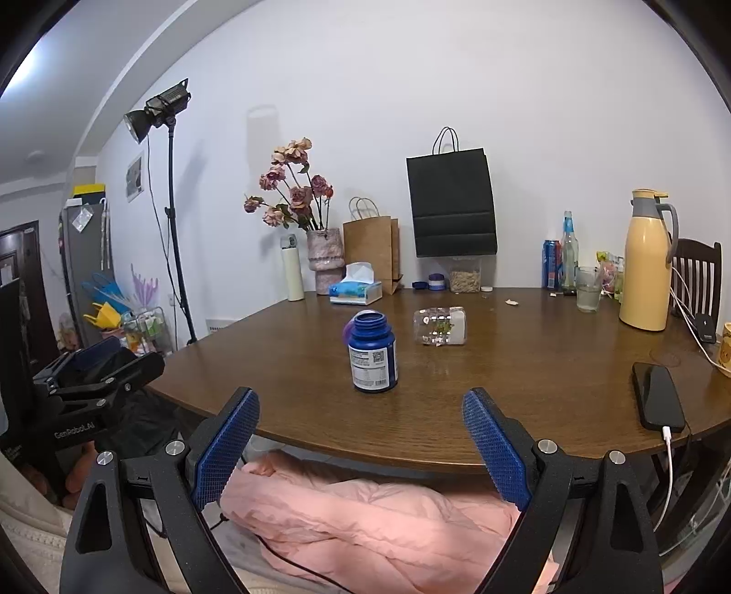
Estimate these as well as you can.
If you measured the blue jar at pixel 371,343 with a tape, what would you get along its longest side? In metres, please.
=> About 0.112 metres
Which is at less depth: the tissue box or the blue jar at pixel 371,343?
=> The blue jar
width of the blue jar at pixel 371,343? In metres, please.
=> About 0.060 metres
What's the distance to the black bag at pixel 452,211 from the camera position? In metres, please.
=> About 0.773 metres
